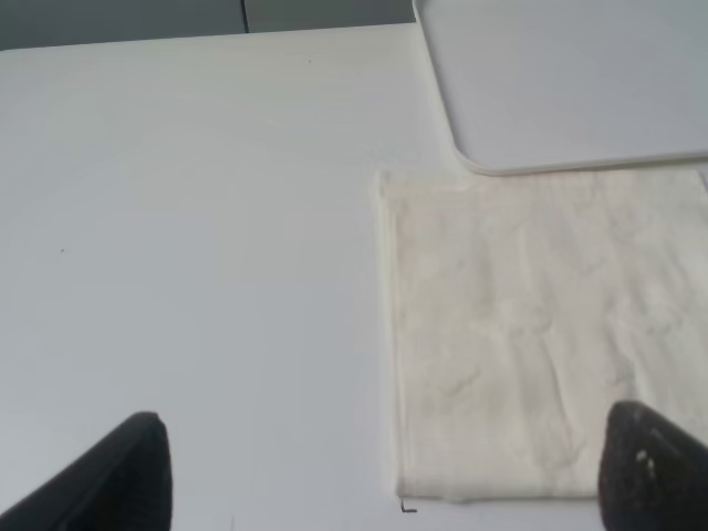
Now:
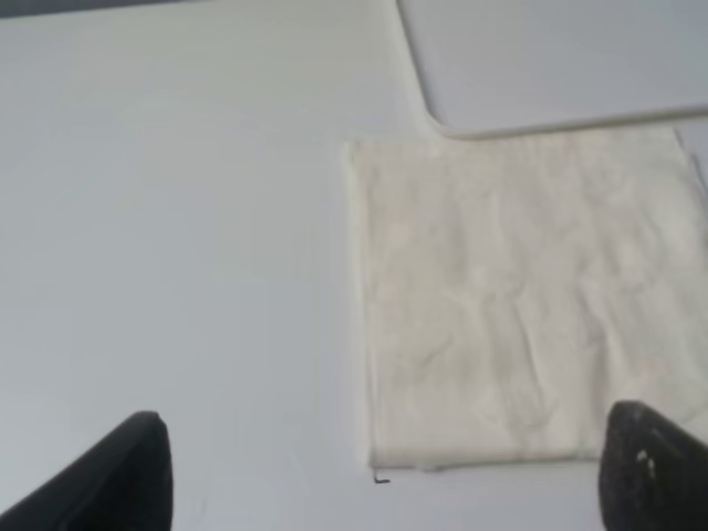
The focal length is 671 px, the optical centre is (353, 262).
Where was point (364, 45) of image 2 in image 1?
[394, 82]
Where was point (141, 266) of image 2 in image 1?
[173, 287]
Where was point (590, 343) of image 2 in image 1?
[618, 381]
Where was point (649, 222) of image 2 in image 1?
[676, 263]
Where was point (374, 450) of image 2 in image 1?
[402, 479]
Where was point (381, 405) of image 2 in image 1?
[408, 435]
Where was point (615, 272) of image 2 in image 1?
[642, 311]
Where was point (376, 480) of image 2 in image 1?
[403, 509]
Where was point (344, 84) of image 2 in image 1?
[374, 118]
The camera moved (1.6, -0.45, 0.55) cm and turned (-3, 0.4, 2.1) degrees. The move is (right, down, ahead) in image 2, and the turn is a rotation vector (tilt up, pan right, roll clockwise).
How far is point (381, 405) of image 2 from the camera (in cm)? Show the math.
Same point in image 1: (408, 435)
Lens distortion: small
Corrected for the turn = (408, 435) rotated by (3, -0.4, -2.1) degrees = (408, 396)
Disparity in x = 408 − 381 = 27 px
Pixels from centre = 408 − 353 = 55 px
Depth = (focal length × move right − pixels from centre × move ahead) / disparity = (671 × 1.6 − 55 × 0.55) / 27 = (1073.6 − 30.25) / 27 = 1043.35 / 27 = 38.6 cm
